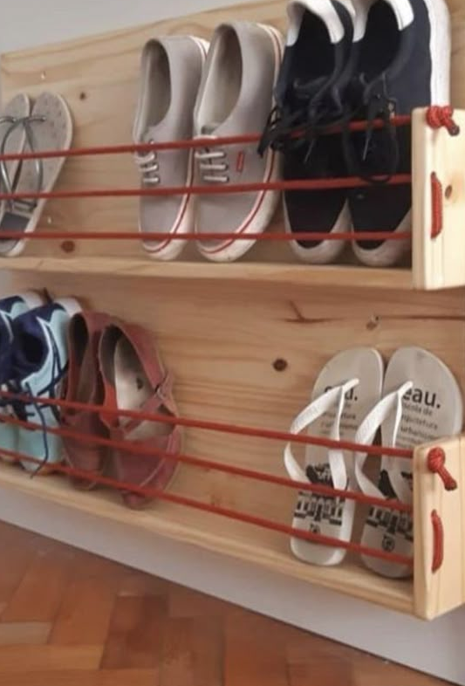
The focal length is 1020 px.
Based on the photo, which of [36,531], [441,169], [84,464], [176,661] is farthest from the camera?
[36,531]

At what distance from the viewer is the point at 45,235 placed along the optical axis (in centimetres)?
147

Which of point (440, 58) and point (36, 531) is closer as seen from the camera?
point (440, 58)

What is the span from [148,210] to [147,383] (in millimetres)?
268

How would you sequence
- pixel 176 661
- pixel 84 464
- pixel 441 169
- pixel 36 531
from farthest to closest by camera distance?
pixel 36 531
pixel 84 464
pixel 176 661
pixel 441 169

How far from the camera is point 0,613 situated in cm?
143

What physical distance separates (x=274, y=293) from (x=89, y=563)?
0.57 metres

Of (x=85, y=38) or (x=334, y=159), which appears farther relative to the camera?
(x=85, y=38)

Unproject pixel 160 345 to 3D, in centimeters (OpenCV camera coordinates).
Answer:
(-10, 0, 149)

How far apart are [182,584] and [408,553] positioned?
46 centimetres

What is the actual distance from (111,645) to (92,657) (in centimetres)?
4

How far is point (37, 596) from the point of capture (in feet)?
4.89

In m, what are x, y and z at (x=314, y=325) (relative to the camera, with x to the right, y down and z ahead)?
(0.10, -0.02, 1.30)

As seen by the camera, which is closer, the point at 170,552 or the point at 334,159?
the point at 334,159

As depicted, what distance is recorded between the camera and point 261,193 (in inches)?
48.5

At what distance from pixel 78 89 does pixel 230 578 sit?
760 mm

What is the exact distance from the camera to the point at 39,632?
1370mm

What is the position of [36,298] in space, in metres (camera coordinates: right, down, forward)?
(-0.32, -0.07, 1.64)

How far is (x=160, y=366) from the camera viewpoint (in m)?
1.46

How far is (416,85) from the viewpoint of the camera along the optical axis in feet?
3.55

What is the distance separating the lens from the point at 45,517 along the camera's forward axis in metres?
1.75

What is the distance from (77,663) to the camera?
128cm

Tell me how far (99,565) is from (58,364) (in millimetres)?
331
